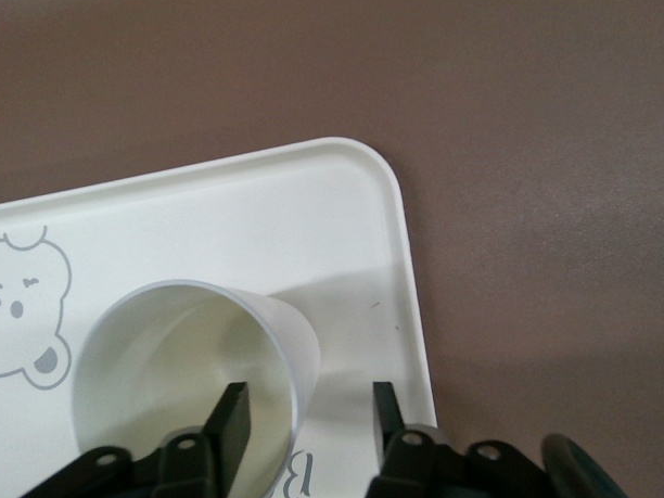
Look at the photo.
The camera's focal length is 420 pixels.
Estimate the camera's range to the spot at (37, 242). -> 23.9 cm
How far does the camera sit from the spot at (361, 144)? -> 19.9 cm
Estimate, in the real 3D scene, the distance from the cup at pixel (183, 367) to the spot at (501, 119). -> 18.6 cm
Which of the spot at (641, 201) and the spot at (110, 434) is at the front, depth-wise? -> the spot at (110, 434)
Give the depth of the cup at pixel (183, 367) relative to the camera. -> 18.4 cm
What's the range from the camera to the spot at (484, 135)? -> 20.1 cm
